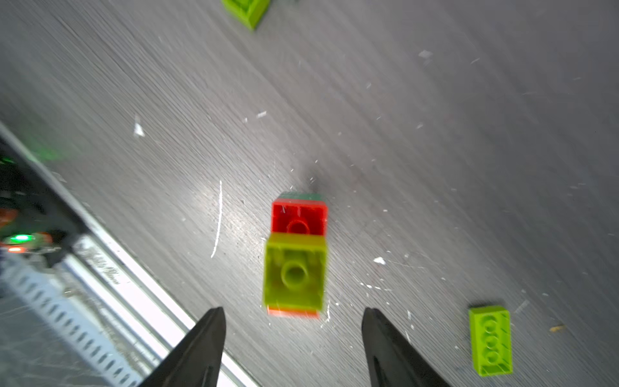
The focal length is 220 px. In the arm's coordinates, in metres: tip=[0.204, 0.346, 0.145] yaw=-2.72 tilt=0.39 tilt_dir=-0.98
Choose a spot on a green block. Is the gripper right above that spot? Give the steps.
Green block: pixel (294, 271)
Where the gripper would land: (303, 299)
Error right in the image ≈ -0.005 m
Error up in the image ≈ 0.012 m
Image right, in the arm's axes = (cos(yaw), sin(yaw)) = (cos(-2.72), sin(-2.72)) = (-0.912, -0.409)
Image up, in the arm's axes = (-sin(yaw), cos(yaw)) = (0.409, -0.912)
Move = error right × image right + error up × image up = -0.005 × (-0.912, -0.409) + 0.012 × (0.409, -0.912) = (0.009, -0.009) m
Goal = tip + move = (0.204, 0.346) + (0.009, -0.009) = (0.213, 0.337) m
Distance to move = √(0.009² + (-0.009)²) = 0.013 m
Lined up (within 0.02 m)? 0.013 < 0.02, so yes
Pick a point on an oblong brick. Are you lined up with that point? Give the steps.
Oblong brick: pixel (490, 340)
Where the gripper would land: (303, 299)
Error right in the image ≈ 0.185 m
Error up in the image ≈ -0.094 m
Image right, in the arm's axes = (cos(yaw), sin(yaw)) = (cos(-2.72), sin(-2.72)) = (-0.912, -0.409)
Image up, in the arm's axes = (-sin(yaw), cos(yaw)) = (0.409, -0.912)
Move = error right × image right + error up × image up = 0.185 × (-0.912, -0.409) + (-0.094) × (0.409, -0.912) = (-0.207, 0.010) m
Goal = tip + move = (0.204, 0.346) + (-0.207, 0.010) = (-0.003, 0.356) m
Distance to move = √((-0.207)² + 0.010²) = 0.207 m
Lined up (within 0.02 m)? 0.207 ≥ 0.02, so no
